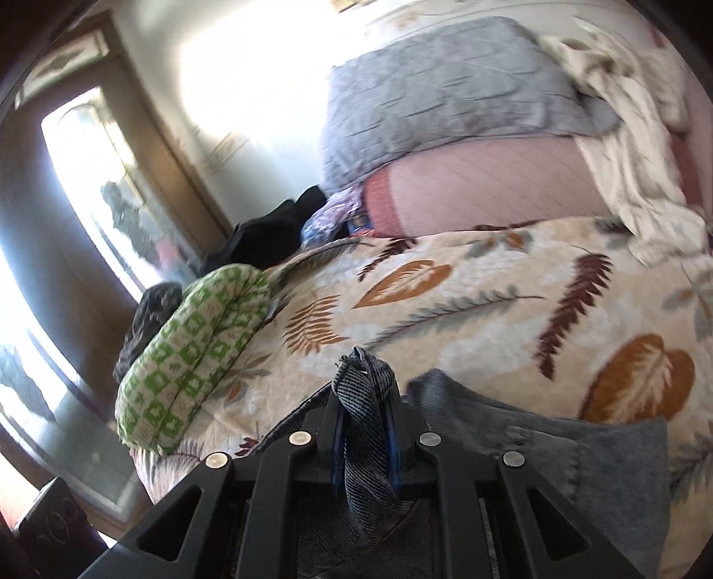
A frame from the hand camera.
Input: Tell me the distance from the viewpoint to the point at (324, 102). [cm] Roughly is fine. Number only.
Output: 69
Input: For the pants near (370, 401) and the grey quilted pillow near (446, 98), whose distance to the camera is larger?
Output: grey quilted pillow
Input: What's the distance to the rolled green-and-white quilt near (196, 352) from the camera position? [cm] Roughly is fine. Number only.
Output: 47
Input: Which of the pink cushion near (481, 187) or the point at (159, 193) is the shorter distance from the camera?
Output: pink cushion near (481, 187)
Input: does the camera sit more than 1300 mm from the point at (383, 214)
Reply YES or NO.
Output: NO
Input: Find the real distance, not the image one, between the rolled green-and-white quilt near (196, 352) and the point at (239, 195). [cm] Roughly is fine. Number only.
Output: 98
